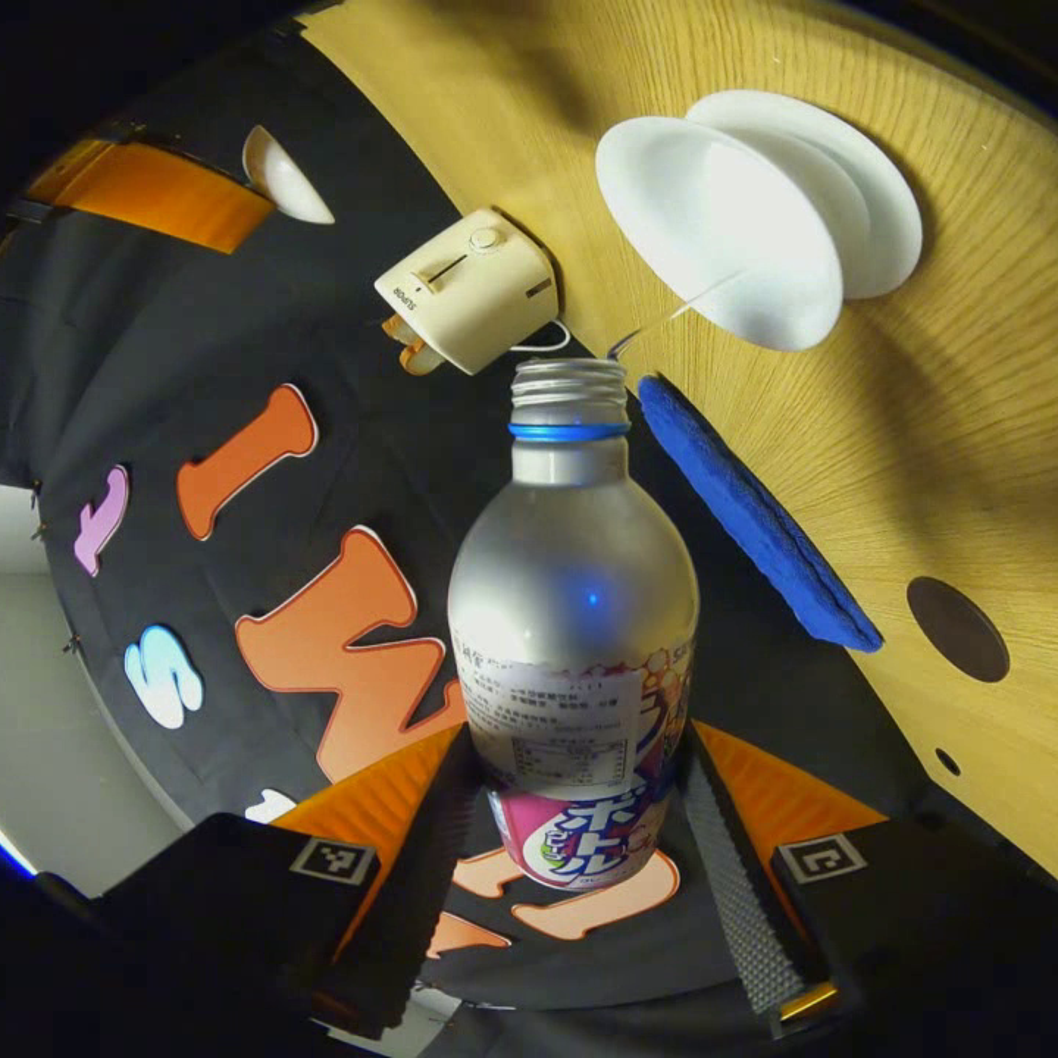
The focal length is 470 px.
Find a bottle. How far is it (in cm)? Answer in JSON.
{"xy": [573, 617], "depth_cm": 9.1}
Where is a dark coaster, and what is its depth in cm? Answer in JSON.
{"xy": [957, 628], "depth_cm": 21.0}
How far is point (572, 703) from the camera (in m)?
0.094
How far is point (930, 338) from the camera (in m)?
0.113
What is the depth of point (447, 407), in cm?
57.9
